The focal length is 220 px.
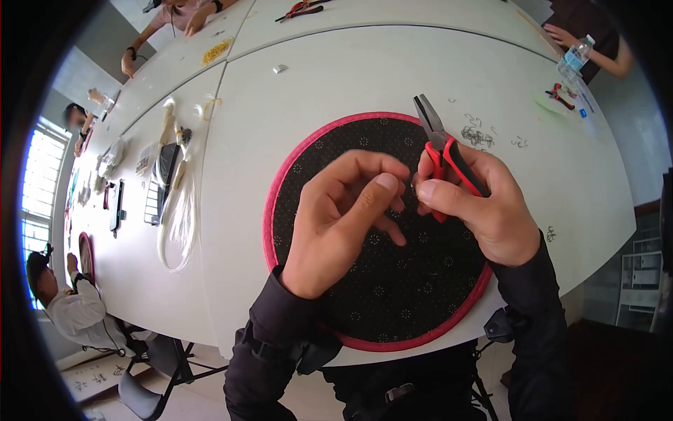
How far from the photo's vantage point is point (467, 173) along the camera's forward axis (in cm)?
14.0

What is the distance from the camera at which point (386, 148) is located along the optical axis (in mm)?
258

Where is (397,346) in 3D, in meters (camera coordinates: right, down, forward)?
(0.055, 0.147, 0.219)

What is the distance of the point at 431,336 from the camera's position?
21.8 centimetres

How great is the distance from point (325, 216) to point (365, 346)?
0.167 metres

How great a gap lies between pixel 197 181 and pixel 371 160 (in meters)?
0.300

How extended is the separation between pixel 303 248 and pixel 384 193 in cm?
7.1

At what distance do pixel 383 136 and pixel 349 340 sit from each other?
0.254m

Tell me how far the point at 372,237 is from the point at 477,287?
0.147 m

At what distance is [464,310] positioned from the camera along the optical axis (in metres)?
0.219

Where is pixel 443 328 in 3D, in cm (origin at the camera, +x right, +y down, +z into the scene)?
(11.2, 12.8, 21.8)

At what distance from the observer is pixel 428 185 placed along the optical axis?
0.496 ft

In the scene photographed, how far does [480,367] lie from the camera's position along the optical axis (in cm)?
118.1

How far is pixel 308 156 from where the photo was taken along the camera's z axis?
0.262 metres

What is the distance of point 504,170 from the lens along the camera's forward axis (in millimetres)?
133

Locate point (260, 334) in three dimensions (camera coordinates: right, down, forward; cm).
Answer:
(-8.4, 10.5, 16.7)

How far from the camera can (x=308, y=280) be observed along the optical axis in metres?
0.153
